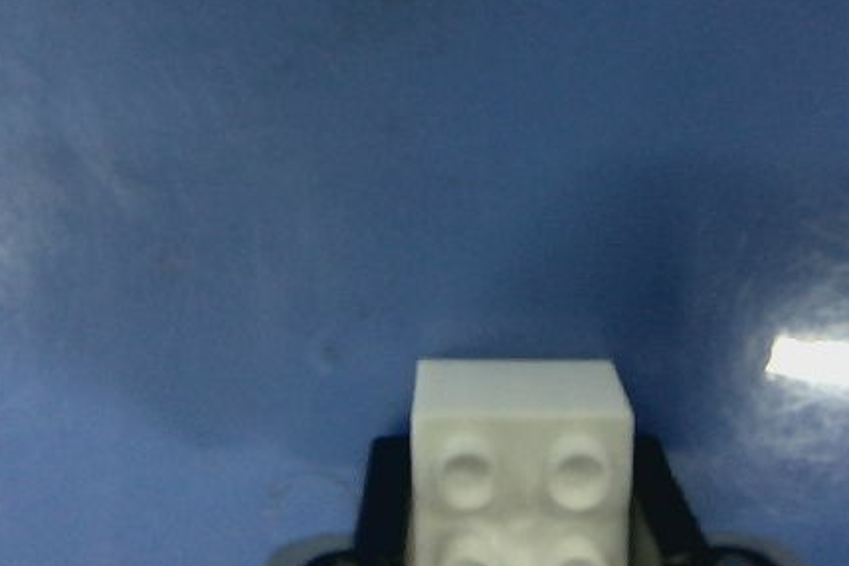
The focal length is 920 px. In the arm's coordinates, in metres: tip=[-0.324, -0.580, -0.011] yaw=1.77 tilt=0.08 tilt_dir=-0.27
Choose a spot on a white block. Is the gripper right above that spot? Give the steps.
White block: pixel (519, 440)
Where the gripper would land: (523, 480)
Gap right in the picture: about -0.002 m
Gap up in the picture: about 0.020 m
Picture right, in the arm's axes = (cos(yaw), sin(yaw)) = (cos(1.77), sin(1.77)) = (-0.198, 0.980)
Picture up, in the arm's axes = (-sin(yaw), cos(yaw)) = (-0.980, -0.198)
Move = gap right * picture right + gap up * picture up = -0.002 * (-0.198, 0.980) + 0.020 * (-0.980, -0.198) = (-0.019, -0.006) m
Target = tip + move = (-0.324, -0.580) + (-0.019, -0.006) = (-0.343, -0.586) m
Length of the move = sqrt((-0.019)^2 + (-0.006)^2) = 0.01992 m
Lined up (within 0.02 m)? 0.01992 < 0.02, so yes
